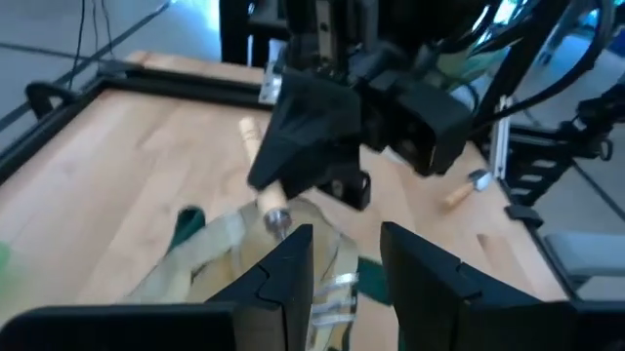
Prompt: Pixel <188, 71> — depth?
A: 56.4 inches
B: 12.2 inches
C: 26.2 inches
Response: C

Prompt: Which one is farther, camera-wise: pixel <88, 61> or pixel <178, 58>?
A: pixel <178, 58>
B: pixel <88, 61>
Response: B

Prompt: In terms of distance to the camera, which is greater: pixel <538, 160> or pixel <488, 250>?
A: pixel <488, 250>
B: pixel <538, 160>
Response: B

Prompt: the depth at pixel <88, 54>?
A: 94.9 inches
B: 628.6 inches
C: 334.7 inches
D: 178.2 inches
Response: A

